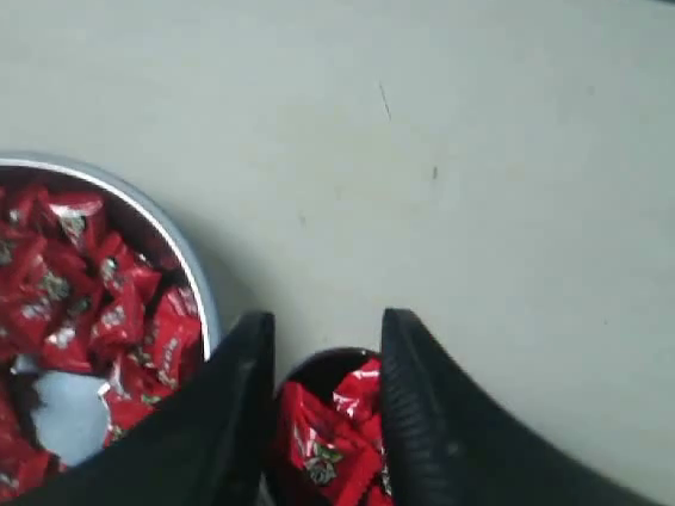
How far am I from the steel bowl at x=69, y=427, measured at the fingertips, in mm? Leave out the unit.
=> 205
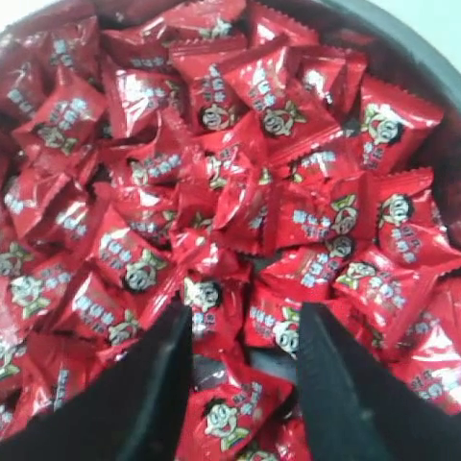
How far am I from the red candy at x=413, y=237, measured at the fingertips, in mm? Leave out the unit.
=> 76
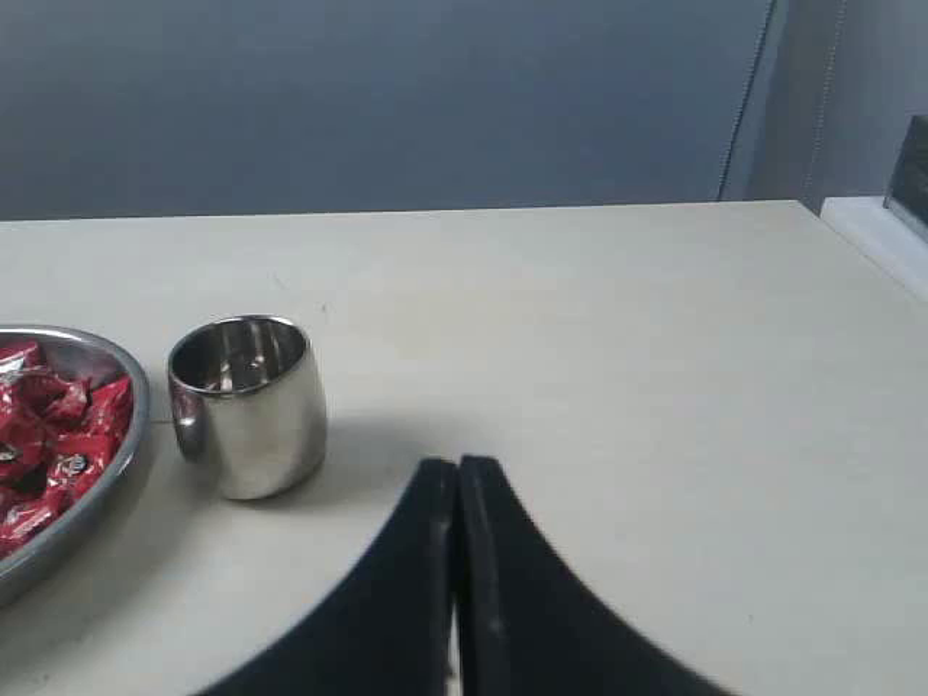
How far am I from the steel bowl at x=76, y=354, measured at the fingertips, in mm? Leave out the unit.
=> 388
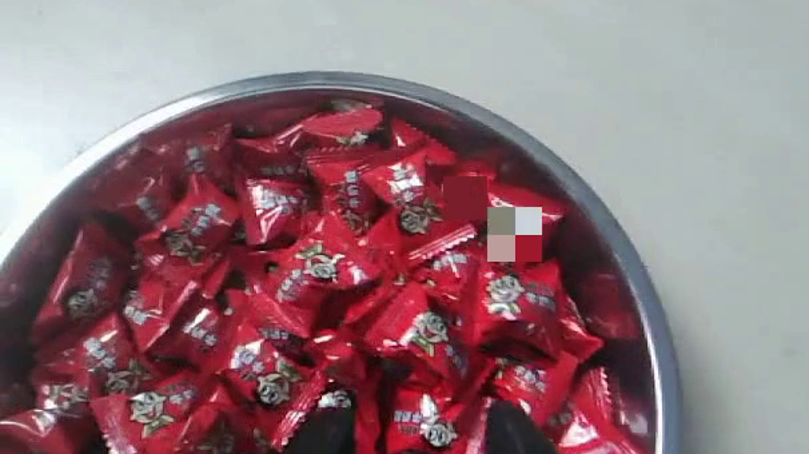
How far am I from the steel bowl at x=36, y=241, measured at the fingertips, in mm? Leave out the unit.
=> 178
